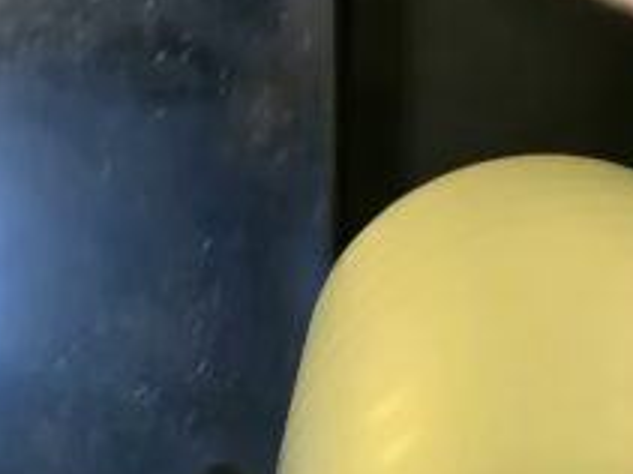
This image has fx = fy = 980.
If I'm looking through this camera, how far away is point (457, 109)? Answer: Around 7.2 in.
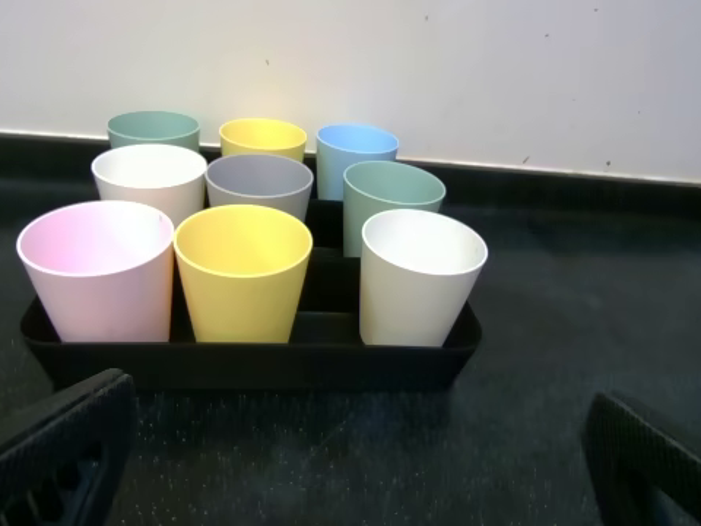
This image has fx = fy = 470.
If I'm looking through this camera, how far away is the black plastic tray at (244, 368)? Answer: Around 10.2 in.
